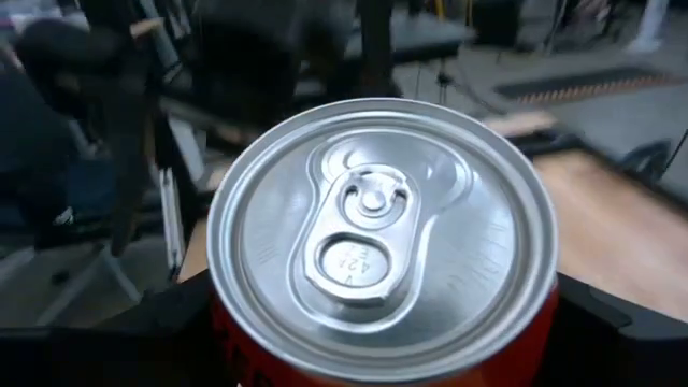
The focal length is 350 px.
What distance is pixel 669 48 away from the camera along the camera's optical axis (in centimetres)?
362.1

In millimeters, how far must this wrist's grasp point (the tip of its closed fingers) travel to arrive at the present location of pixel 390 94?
492

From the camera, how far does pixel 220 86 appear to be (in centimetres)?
18.6

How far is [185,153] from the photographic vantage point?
1.926 ft

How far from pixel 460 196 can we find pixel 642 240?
548mm

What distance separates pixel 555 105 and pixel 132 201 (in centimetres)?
332.1

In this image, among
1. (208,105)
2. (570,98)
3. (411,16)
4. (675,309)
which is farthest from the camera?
(570,98)

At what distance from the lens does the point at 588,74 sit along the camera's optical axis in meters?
3.302

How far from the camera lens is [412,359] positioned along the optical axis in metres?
0.050

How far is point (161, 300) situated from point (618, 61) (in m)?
4.679

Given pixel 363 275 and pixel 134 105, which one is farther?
pixel 134 105

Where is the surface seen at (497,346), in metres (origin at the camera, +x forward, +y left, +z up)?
(0.050, -0.023, -0.022)

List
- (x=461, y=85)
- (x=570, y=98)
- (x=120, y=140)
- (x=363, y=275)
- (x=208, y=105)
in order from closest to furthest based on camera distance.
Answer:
(x=363, y=275)
(x=120, y=140)
(x=208, y=105)
(x=570, y=98)
(x=461, y=85)

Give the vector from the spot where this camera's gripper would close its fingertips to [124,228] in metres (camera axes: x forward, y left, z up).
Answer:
(0.052, 0.111, 0.003)

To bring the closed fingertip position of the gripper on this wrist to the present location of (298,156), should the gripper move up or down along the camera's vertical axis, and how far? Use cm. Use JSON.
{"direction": "up", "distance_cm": 2.7}

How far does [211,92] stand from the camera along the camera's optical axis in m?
0.188

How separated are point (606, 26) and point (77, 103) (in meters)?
5.431

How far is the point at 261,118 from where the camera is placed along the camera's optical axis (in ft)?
0.644

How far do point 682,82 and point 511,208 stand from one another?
13.476ft

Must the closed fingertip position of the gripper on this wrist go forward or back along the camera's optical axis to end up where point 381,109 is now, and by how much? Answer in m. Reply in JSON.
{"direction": "back", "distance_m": 0.032}

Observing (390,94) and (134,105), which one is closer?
(134,105)

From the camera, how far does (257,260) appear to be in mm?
63

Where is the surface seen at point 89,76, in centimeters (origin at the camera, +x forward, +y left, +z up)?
(16.2, 11.8, 5.6)

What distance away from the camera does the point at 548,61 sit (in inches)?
149.30

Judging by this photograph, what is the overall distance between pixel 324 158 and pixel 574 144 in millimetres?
743

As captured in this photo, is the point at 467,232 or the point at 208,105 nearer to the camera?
the point at 467,232

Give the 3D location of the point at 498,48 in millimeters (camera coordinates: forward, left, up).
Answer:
(4439, -2017, 1873)
